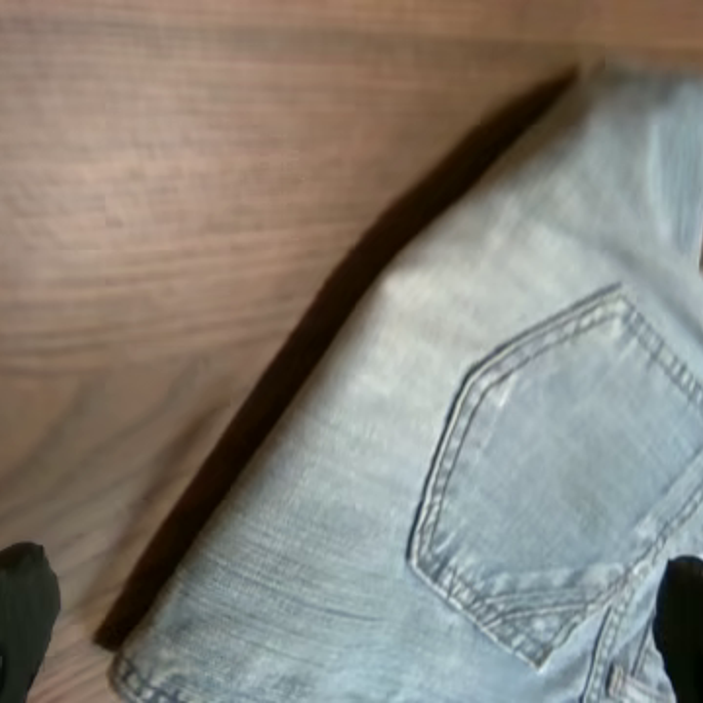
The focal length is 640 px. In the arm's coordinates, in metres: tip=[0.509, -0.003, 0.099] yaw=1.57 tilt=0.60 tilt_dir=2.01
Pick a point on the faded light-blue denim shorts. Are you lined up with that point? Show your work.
Faded light-blue denim shorts: pixel (532, 440)
Spot straight below the gripper: (160, 402)
Error right in the picture ~ 0.120 m
Error up in the picture ~ -0.024 m
Picture right, in the arm's axes = (cos(yaw), sin(yaw)) = (cos(1.57), sin(1.57)) = (0.001, 1.000)
Picture up, in the arm's axes = (-sin(yaw), cos(yaw)) = (-1.000, 0.001)
Move = error right * picture right + error up * picture up = 0.120 * (0.001, 1.000) + (-0.024) * (-1.000, 0.001) = (0.024, 0.120) m
Goal = tip + move = (0.509, -0.003) + (0.024, 0.120) = (0.533, 0.117) m
Length of the move = sqrt(0.024**2 + 0.120**2) = 0.122 m
Lined up (within 0.02 m)? 0.122 >= 0.02, so no
